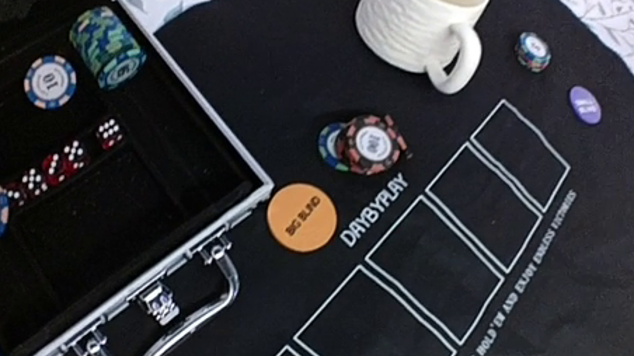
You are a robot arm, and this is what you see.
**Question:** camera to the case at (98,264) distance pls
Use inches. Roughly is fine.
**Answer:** 11 inches

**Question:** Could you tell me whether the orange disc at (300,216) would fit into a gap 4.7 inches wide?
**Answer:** yes

